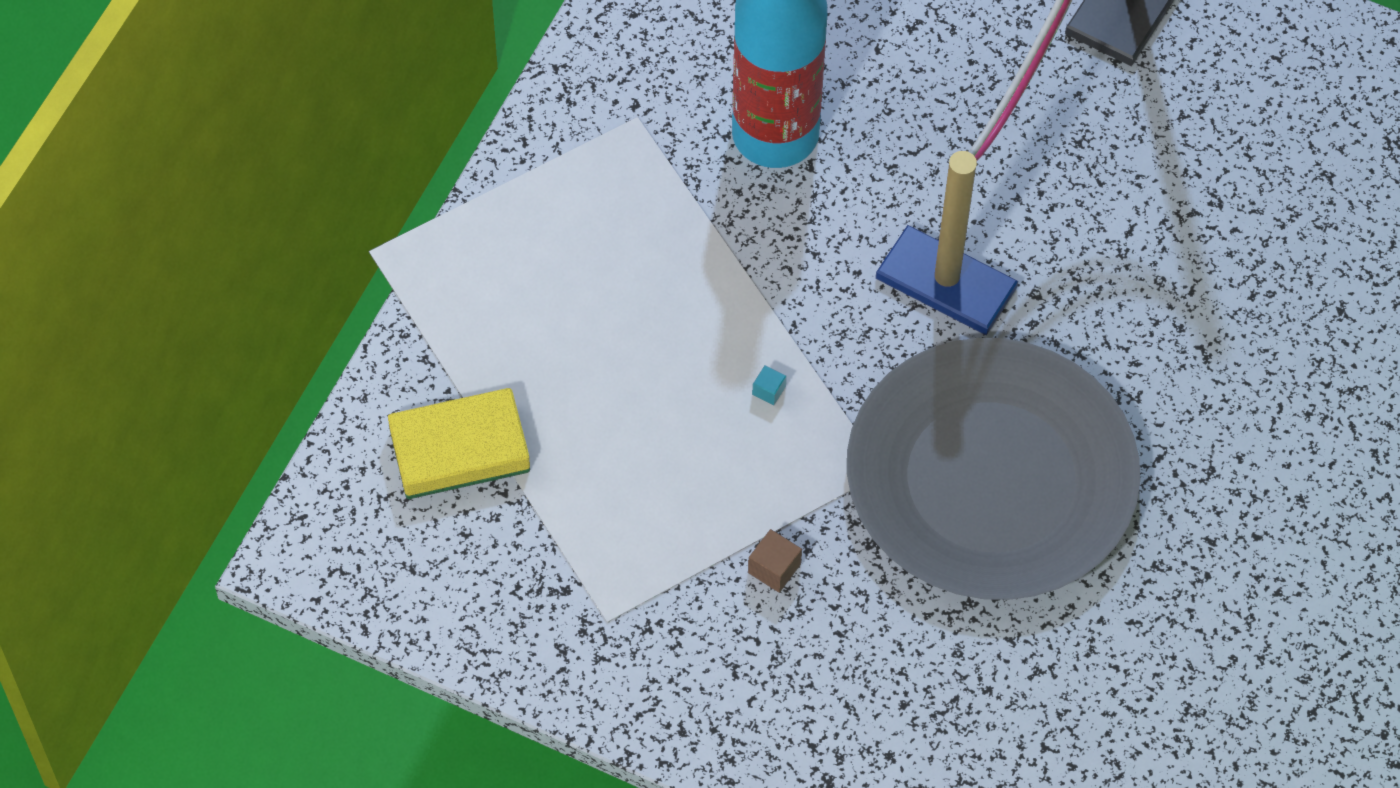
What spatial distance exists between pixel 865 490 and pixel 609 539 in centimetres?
21.2

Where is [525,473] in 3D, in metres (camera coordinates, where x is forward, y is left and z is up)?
(2.857, 0.143, -0.065)

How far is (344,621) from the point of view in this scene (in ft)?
9.173

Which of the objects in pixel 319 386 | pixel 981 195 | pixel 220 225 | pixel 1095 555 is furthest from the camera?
pixel 319 386

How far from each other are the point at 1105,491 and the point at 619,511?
0.396 m

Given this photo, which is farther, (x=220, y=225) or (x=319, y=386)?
(x=319, y=386)

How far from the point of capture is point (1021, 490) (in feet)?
9.345

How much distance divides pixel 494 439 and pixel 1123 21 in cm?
68.4

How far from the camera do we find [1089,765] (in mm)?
2742

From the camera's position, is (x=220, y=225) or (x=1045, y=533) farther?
(x=220, y=225)

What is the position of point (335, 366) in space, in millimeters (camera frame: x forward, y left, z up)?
(3723, 389, 29)

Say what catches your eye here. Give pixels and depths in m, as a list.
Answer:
- cube (774,560): 2.789 m

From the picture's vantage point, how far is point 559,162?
118.04 inches

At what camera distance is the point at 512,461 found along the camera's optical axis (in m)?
2.833

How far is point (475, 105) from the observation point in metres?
3.879

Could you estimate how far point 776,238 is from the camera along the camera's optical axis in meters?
2.966

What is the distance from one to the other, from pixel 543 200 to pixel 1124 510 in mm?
566

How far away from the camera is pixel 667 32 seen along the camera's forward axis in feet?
10.054
